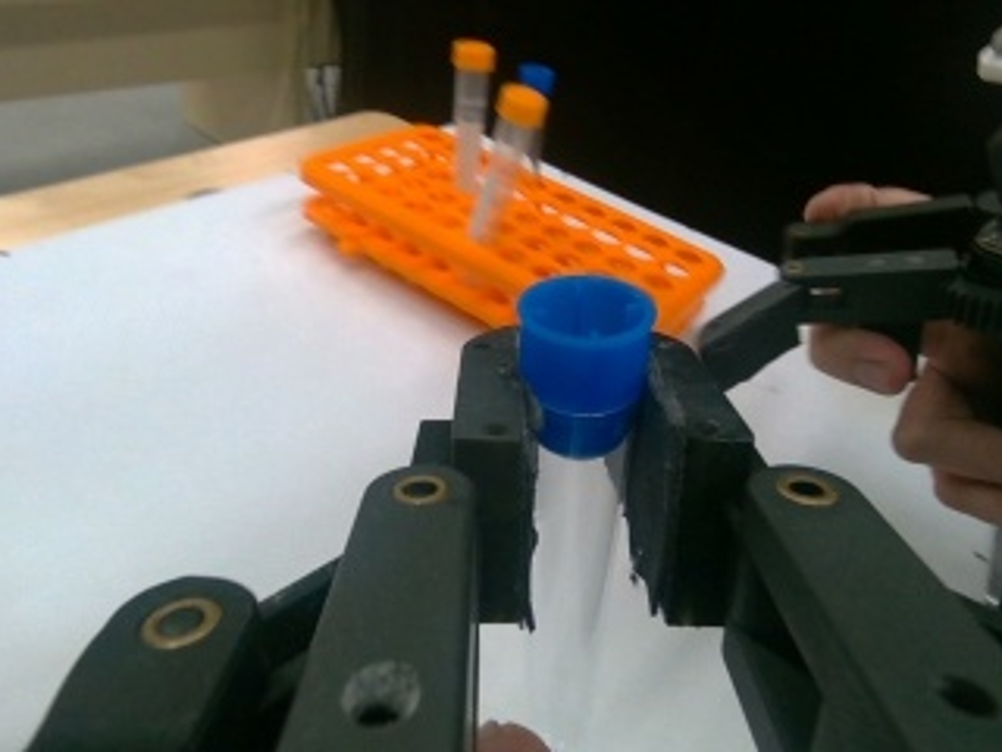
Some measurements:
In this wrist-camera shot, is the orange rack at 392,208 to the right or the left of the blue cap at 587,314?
left
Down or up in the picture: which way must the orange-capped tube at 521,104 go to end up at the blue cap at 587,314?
down
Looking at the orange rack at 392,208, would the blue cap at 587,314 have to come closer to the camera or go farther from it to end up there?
farther
